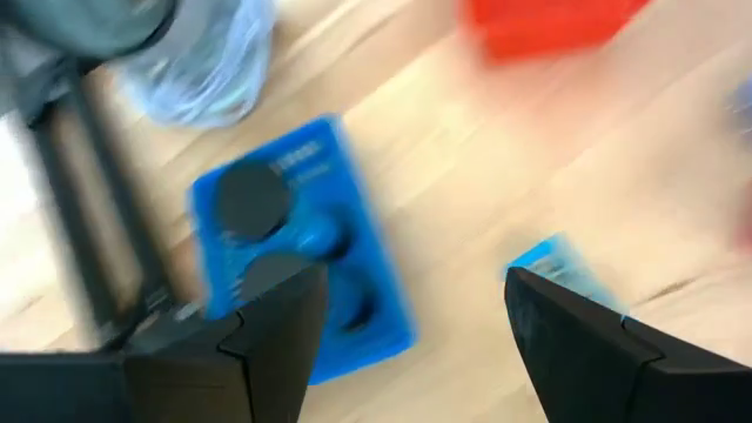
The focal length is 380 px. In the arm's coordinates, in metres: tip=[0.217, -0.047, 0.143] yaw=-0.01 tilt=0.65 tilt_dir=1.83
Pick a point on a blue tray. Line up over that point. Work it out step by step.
Blue tray: at (320, 176)
Going straight down, the gripper lands at: (441, 305)
Offset right in the picture ~ -0.073 m
Offset up in the picture ~ 0.082 m
Picture right, in the arm's axes = (cos(yaw), sin(yaw)) = (cos(-0.01), sin(-0.01)) = (1.000, -0.010)
Picture up, in the arm's axes = (-sin(yaw), cos(yaw)) = (0.010, 1.000)
Move = offset right * picture right + offset up * picture up = -0.073 * (1.000, -0.010) + 0.082 * (0.010, 1.000) = (-0.072, 0.083) m
Goal = tip + move = (0.217, -0.047) + (-0.072, 0.083) = (0.145, 0.036) m
Length of the move = sqrt((-0.072)**2 + 0.083**2) = 0.110 m
Lined up already (within 0.02 m)? 0.110 >= 0.02, so no
